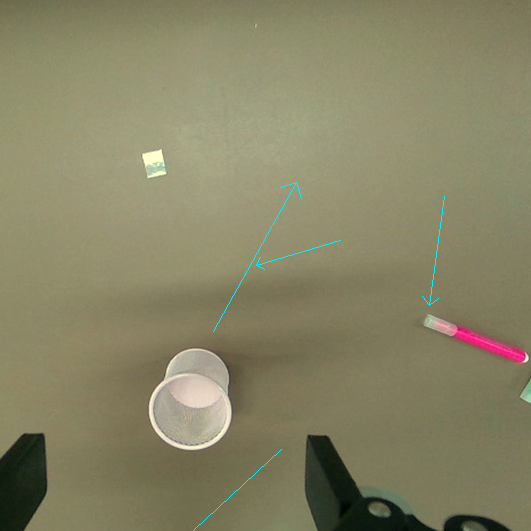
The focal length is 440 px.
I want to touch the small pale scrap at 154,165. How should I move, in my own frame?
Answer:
5.2 cm to the left; 16.5 cm up; 38.4 cm forward
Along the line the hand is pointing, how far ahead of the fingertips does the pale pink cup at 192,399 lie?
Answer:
39.8 cm
